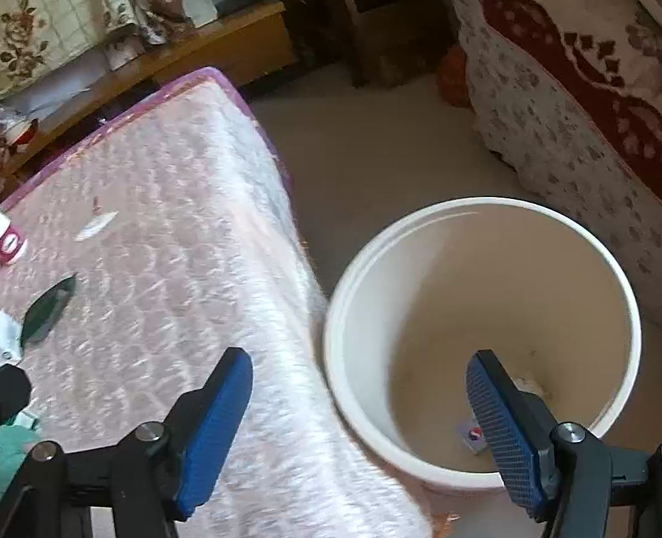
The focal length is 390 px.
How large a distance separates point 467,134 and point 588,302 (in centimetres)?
81.9

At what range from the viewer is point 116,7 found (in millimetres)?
1033

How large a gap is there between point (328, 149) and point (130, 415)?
1054 mm

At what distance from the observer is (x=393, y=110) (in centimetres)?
119.7

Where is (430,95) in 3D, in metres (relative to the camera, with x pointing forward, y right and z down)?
(1.186, 0.327, -0.574)

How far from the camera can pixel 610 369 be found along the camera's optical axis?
10.25 inches

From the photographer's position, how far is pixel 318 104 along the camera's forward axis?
136.4cm

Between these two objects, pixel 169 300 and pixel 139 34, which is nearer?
pixel 169 300

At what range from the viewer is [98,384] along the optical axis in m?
0.250

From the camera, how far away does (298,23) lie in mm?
1420

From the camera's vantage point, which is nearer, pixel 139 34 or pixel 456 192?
pixel 456 192

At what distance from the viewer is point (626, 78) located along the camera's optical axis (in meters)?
0.353

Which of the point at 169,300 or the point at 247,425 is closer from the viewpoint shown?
the point at 247,425

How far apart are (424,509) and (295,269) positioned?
253mm

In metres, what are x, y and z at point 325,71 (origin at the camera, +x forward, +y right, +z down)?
(1.554, -0.034, -0.851)

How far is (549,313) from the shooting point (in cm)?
38.6

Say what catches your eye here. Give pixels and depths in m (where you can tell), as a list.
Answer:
- tablet box (471, 435)
- sofa (636, 130): 0.355 m
- pink quilted table (170, 258): 0.316 m
- white bucket (341, 309): 0.337 m

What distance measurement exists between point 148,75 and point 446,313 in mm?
1329
